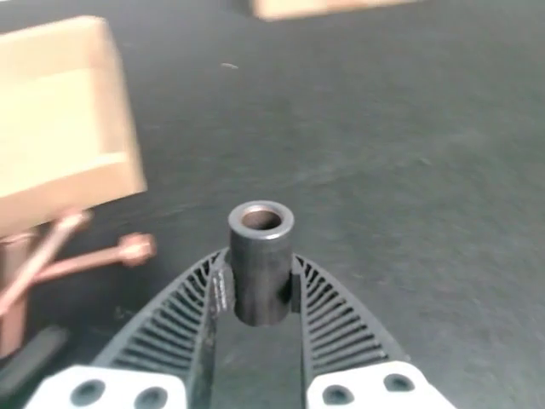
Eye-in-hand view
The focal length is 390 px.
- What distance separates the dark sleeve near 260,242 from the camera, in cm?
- 11.4 centimeters
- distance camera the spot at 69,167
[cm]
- 25.1 centimeters
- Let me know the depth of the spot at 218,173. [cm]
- 29.2 centimeters
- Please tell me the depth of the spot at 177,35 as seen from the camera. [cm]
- 37.7 centimeters
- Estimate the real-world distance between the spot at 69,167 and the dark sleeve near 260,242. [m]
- 0.190 meters
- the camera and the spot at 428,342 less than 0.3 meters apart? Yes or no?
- Yes
